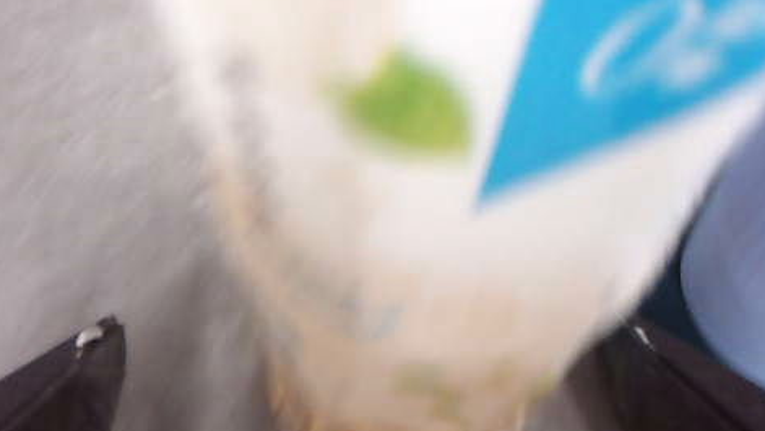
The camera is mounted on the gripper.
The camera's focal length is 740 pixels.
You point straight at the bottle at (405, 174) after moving 0.3 cm right and 4.5 cm up.
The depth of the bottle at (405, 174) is 7.0 cm.
